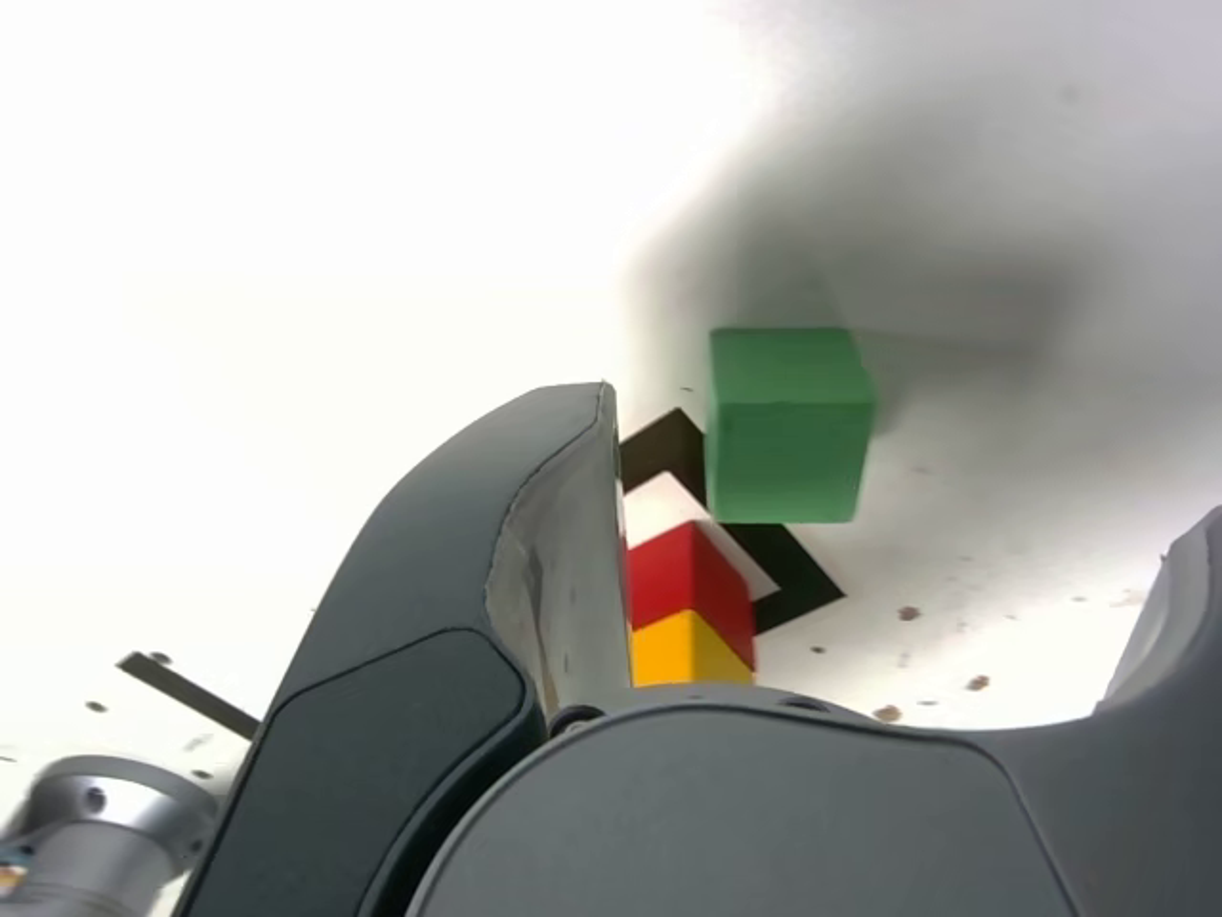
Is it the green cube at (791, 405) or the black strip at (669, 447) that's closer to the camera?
the green cube
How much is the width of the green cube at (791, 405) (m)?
0.041 meters
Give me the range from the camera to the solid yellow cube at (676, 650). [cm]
22.6 centimeters
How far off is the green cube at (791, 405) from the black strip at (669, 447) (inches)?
2.6 inches
